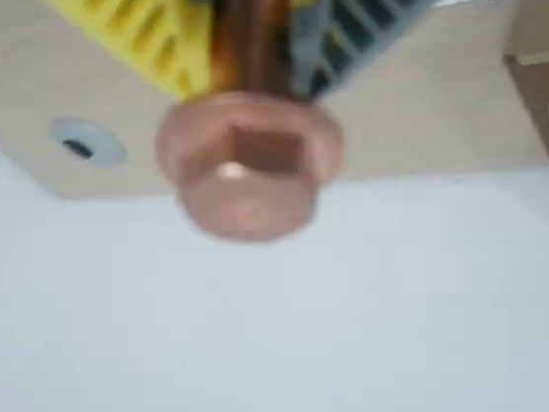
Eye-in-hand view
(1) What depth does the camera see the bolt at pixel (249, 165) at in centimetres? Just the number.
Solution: 9.7
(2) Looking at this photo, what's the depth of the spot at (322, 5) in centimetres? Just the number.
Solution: 9.8
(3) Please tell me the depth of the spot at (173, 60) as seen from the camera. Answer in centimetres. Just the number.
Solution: 11.6
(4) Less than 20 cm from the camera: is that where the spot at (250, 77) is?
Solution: Yes.
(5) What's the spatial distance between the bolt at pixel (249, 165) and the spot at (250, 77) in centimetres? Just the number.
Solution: 2.8
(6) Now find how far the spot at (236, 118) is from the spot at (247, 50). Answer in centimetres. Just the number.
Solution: 2.3
